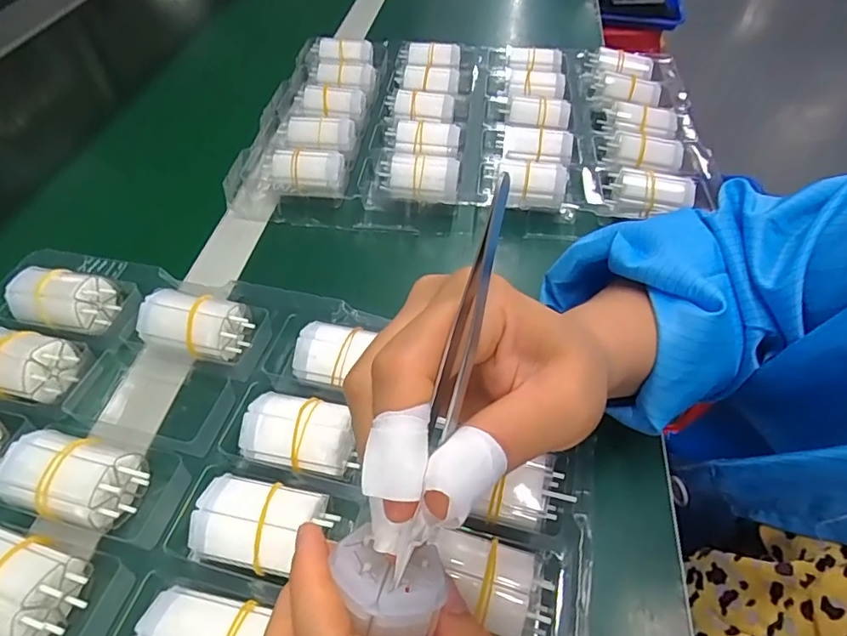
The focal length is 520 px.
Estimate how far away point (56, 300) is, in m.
0.34
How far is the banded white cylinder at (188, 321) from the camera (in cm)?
33.5
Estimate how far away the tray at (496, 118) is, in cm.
49.8
